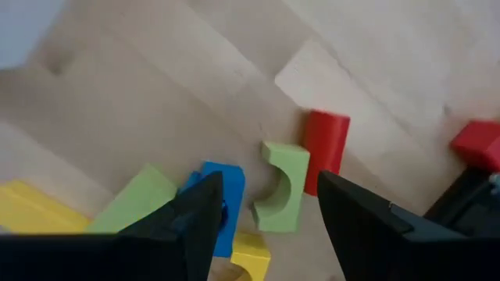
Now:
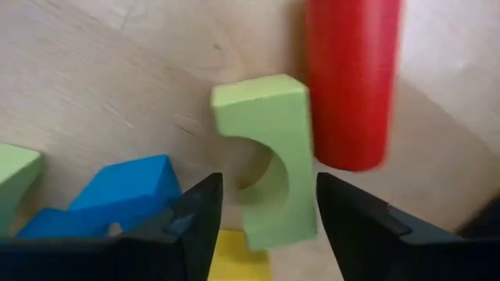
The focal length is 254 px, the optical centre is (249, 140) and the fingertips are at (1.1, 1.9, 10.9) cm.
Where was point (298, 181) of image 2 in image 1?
[294, 196]
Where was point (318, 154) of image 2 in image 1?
[307, 187]
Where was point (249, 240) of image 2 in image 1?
[259, 225]
